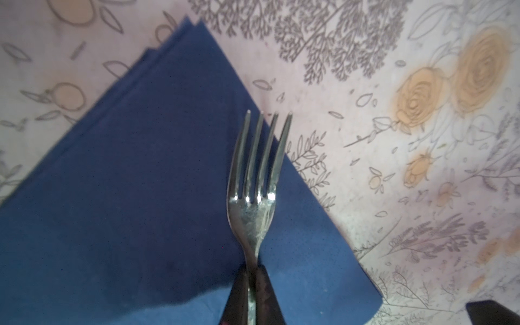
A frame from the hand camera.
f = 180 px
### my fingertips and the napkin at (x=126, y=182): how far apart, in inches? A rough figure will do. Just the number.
3

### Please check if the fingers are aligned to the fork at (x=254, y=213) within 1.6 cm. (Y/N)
N.

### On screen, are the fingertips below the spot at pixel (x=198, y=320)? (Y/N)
N.

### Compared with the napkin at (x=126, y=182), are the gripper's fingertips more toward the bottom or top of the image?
Bottom.

